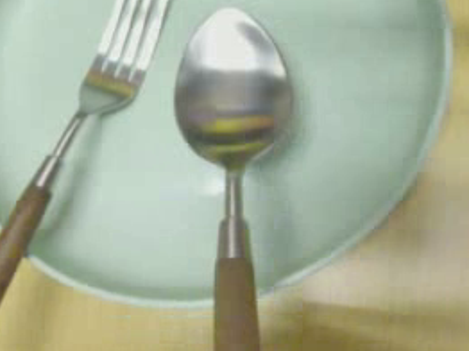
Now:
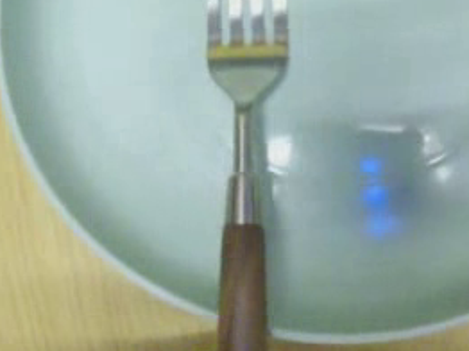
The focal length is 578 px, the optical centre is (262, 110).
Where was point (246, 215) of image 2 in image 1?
[47, 183]
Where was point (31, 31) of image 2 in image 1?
out of view
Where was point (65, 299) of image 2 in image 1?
out of view
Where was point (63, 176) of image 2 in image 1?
out of view
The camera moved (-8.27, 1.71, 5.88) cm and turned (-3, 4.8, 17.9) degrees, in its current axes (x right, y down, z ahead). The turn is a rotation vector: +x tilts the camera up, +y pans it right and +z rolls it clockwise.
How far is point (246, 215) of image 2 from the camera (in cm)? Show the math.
In image 1: (47, 183)
Lens distortion: too large to triangulate
Depth ≈ 14.5 cm
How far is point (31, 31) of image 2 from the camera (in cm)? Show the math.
In image 1: out of view, so can't triangulate
Depth ≈ 15.7 cm
